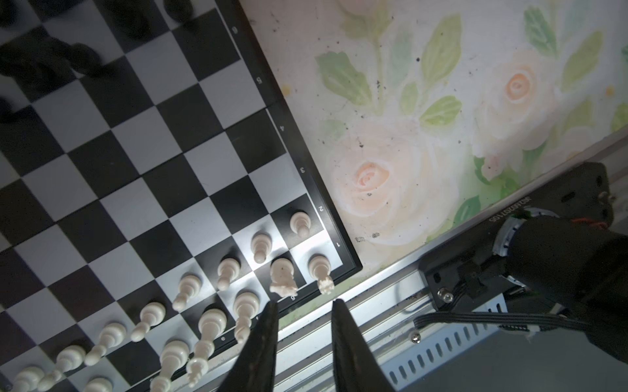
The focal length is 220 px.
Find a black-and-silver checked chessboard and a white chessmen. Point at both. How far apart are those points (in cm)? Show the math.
Black-and-silver checked chessboard: at (155, 159), depth ≈ 15.1 cm
White chessmen: at (153, 312), depth ≈ 16.1 cm
Gap across the image ≈ 10.3 cm
Depth gap = 16.1 - 15.1 = 1.0 cm
Distance = √(gap across the image² + depth gap²) = √(10.3² + 1.0²) = 10.3 cm
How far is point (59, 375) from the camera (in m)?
0.15
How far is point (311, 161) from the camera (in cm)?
16.6
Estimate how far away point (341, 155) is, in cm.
18.4
